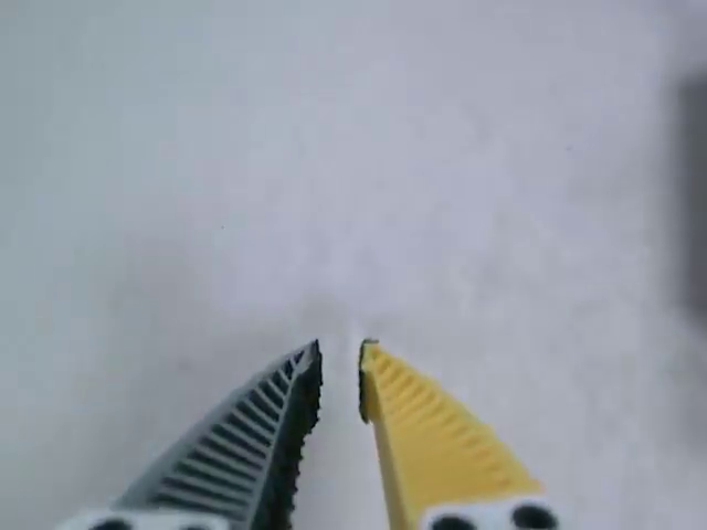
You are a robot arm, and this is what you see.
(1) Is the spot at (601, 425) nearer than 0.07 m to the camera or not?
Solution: no
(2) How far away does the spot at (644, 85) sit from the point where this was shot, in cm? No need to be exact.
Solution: around 23 cm
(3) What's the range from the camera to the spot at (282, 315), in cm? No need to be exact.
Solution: around 19 cm
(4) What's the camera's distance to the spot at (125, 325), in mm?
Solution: around 201 mm
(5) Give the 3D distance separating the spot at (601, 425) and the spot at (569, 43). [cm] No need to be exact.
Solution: around 18 cm
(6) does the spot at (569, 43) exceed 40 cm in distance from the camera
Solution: no
